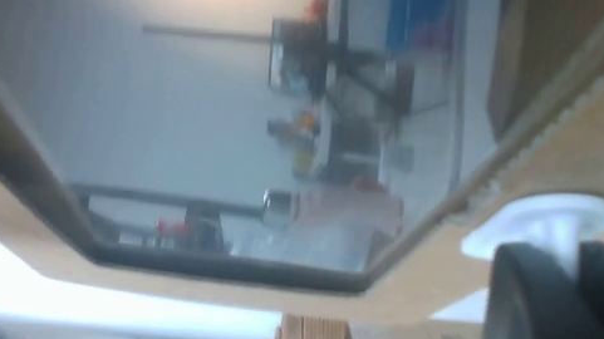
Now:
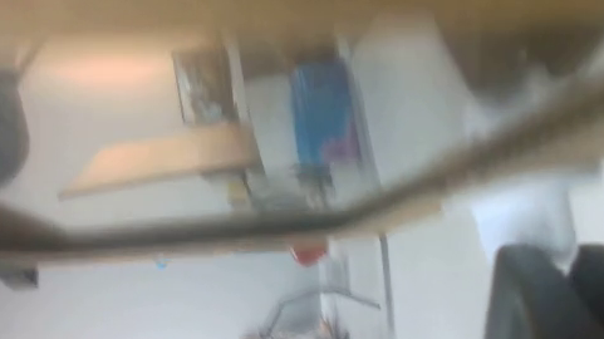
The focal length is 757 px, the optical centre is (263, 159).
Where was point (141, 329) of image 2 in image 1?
out of view
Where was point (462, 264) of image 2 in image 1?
out of view
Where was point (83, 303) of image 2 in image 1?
out of view
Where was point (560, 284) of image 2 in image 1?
on the gripper
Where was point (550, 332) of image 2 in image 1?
on the gripper
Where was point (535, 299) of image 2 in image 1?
on the gripper
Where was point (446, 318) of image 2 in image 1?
out of view
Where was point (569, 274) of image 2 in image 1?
on the gripper
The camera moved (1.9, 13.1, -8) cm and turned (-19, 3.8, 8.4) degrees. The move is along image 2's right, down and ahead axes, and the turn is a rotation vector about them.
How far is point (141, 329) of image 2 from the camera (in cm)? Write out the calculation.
Same point in image 1: out of view, so can't triangulate
Depth by eye ≈ 306.8 cm
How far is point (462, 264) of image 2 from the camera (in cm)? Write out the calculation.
Same point in image 1: out of view, so can't triangulate
Depth by eye ≈ 62.6 cm
